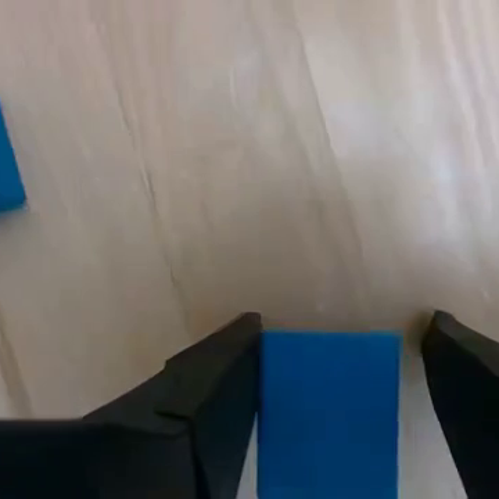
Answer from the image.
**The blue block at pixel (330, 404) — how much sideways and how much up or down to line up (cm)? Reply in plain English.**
Before approaching the blue block at pixel (330, 404), the arm must first move 0.5 centimetres left and 0.4 centimetres down.

